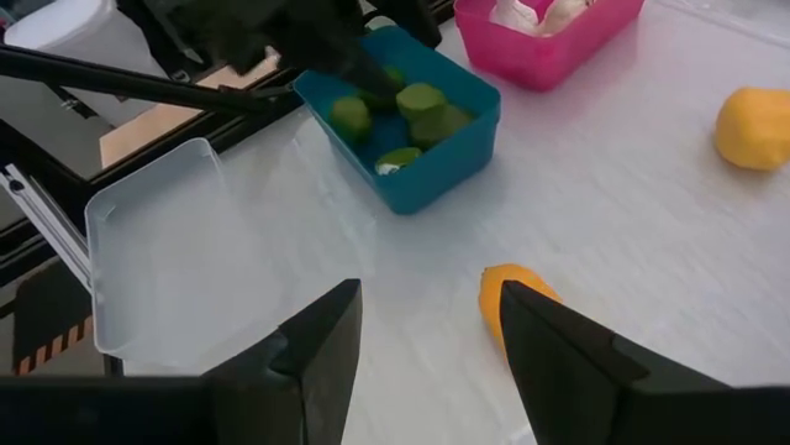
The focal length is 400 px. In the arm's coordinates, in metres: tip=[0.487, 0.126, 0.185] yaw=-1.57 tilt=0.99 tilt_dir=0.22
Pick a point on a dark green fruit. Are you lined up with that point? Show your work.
Dark green fruit: pixel (349, 115)
Where the gripper would land if it went straight down: (505, 408)
Gap right in the picture: about -0.108 m
Gap up in the picture: about 0.260 m
Picture right, in the arm's axes = (cos(yaw), sin(yaw)) = (cos(-1.57), sin(-1.57)) = (0.001, -1.000)
Picture up, in the arm's axes = (-sin(yaw), cos(yaw)) = (1.000, 0.001)
Move = gap right * picture right + gap up * picture up = -0.108 * (0.001, -1.000) + 0.260 * (1.000, 0.001) = (0.260, 0.108) m
Target = tip + move = (0.487, 0.126) + (0.260, 0.108) = (0.747, 0.234) m
Length of the move = sqrt(0.260^2 + 0.108^2) = 0.282 m
Lined up (within 0.02 m)? 0.282 >= 0.02, so no
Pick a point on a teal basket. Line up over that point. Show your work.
Teal basket: pixel (410, 189)
Where the gripper would land if it went straight down: (505, 408)
Gap right in the picture: about -0.050 m
Gap up in the picture: about 0.159 m
Picture right, in the arm's axes = (cos(yaw), sin(yaw)) = (cos(-1.57), sin(-1.57)) = (0.001, -1.000)
Picture up, in the arm's axes = (-sin(yaw), cos(yaw)) = (1.000, 0.001)
Move = gap right * picture right + gap up * picture up = -0.050 * (0.001, -1.000) + 0.159 * (1.000, 0.001) = (0.159, 0.050) m
Target = tip + move = (0.487, 0.126) + (0.159, 0.050) = (0.646, 0.176) m
Length of the move = sqrt(0.159^2 + 0.050^2) = 0.167 m
Lined up before moving (within 0.02 m)? 0.167 >= 0.02, so no
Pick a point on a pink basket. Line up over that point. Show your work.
Pink basket: pixel (533, 61)
Where the gripper would land if it went straight down: (505, 408)
Gap right in the picture: about 0.069 m
Gap up in the picture: about 0.285 m
Picture right, in the arm's axes = (cos(yaw), sin(yaw)) = (cos(-1.57), sin(-1.57)) = (0.001, -1.000)
Picture up, in the arm's axes = (-sin(yaw), cos(yaw)) = (1.000, 0.001)
Move = gap right * picture right + gap up * picture up = 0.069 * (0.001, -1.000) + 0.285 * (1.000, 0.001) = (0.285, -0.069) m
Target = tip + move = (0.487, 0.126) + (0.285, -0.069) = (0.772, 0.057) m
Length of the move = sqrt(0.285^2 + (-0.069)^2) = 0.293 m
Lined up before moving (within 0.02 m)? 0.293 >= 0.02, so no
